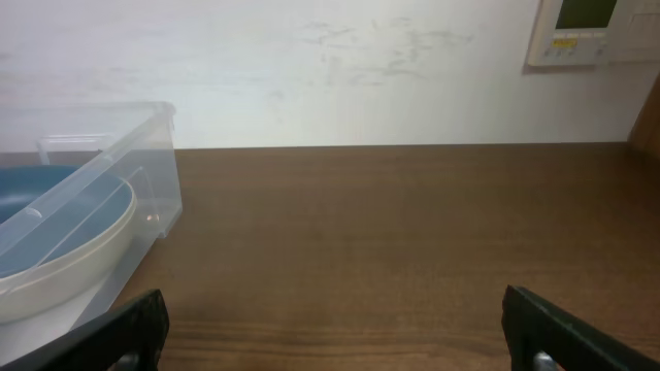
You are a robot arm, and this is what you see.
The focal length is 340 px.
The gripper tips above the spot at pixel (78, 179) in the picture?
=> no
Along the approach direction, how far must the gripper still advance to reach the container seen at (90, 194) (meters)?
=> 0.155
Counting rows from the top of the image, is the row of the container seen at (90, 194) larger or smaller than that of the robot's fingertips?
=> smaller
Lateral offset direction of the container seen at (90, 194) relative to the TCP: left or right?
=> left
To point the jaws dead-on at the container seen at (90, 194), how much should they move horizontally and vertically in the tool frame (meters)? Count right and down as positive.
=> -0.182, 0.041
